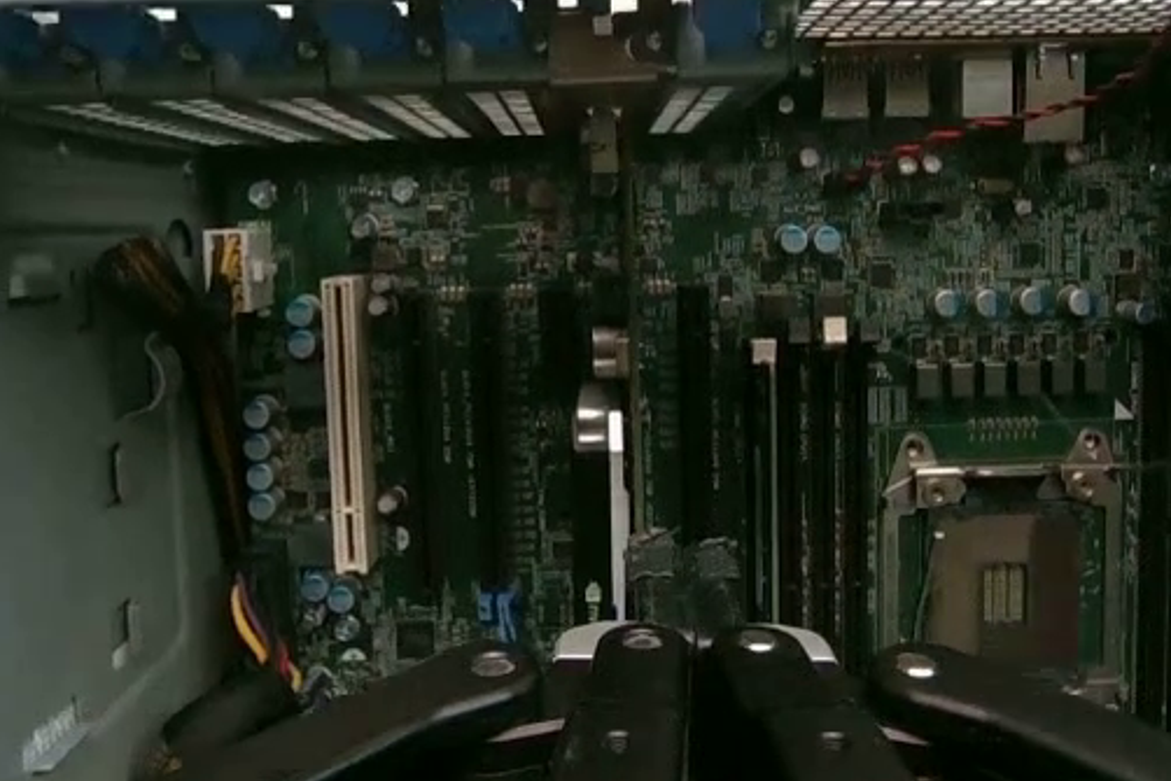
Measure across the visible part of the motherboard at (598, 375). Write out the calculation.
Physical size ~ 27.4 cm
Opposite edges: (242, 371), (1140, 382)
Size in the image = sqrt((1140 - 242)**2 + (382 - 371)**2) = 898 px
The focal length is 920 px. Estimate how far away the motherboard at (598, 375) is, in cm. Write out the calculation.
Depth = focal length * physical size / size in the image = 920 * 27.4 / 898 = 28.1 cm
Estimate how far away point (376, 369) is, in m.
0.273
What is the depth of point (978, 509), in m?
0.281
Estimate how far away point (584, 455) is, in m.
0.211
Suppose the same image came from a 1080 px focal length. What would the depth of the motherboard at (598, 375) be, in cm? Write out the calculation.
Depth = focal length * physical size / size in the image = 1080 * 27.4 / 898 = 33.0 cm
